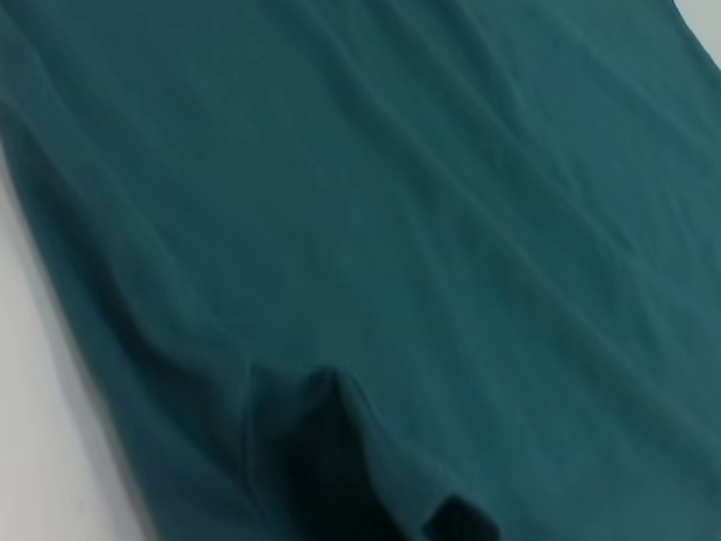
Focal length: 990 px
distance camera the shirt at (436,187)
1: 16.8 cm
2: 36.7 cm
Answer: 2
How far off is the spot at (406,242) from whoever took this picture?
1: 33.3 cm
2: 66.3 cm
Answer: 1
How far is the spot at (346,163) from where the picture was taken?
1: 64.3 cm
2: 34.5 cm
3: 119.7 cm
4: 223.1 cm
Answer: 2
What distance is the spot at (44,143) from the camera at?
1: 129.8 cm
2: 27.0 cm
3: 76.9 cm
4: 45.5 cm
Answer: 2
